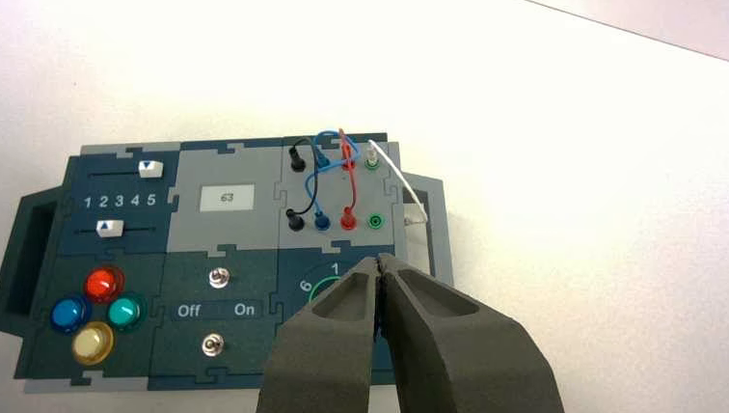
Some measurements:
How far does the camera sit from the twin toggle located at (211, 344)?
329 mm

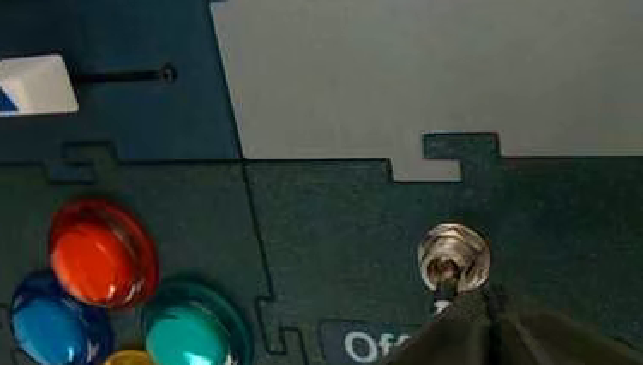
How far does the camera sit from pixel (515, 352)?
106 mm

